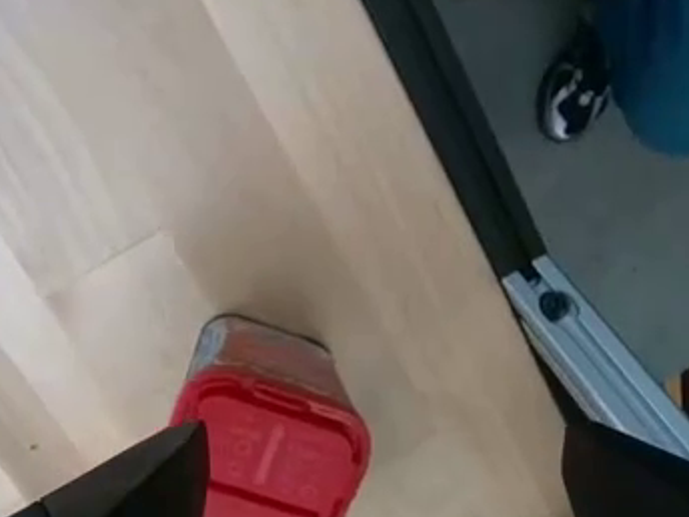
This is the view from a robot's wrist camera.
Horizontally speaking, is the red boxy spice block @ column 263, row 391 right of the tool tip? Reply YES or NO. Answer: NO.
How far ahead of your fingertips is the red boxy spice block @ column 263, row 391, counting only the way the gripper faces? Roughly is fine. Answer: Roughly 4 centimeters.
